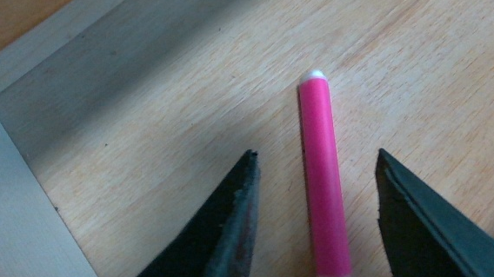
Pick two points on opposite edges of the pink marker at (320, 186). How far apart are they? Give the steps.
True span: about 1.5 cm
Opposite edges: (308, 188), (340, 184)
Span in pixels = sqrt((340 - 308)^2 + (188 - 184)^2) = 32 px
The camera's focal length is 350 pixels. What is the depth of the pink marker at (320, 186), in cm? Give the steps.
Depth = focal length * true span / span in pixels = 350 * 1.5 / 32 = 16.4 cm
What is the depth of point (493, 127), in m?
0.175
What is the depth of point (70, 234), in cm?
16.4
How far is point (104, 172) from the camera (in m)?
0.177
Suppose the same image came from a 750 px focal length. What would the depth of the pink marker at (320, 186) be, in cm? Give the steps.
Depth = focal length * true span / span in pixels = 750 * 1.5 / 32 = 35.2 cm
